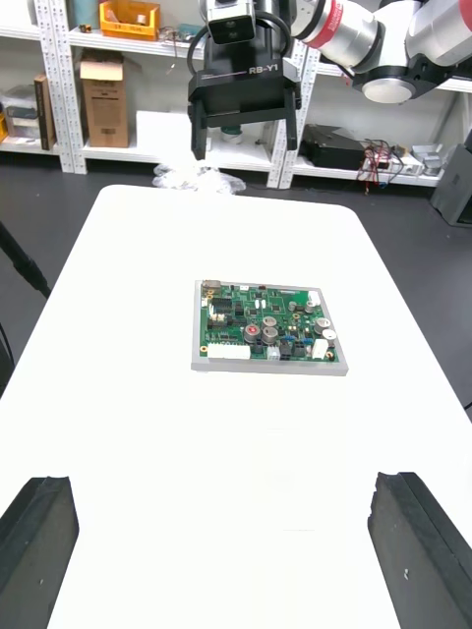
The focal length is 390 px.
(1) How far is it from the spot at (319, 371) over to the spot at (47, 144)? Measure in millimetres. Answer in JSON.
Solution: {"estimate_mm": 2256}
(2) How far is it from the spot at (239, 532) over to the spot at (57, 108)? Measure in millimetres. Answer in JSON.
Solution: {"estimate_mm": 2296}
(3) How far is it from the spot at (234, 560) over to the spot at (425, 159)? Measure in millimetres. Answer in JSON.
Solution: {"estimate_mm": 2825}
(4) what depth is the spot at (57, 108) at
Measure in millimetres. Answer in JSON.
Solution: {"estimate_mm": 2013}
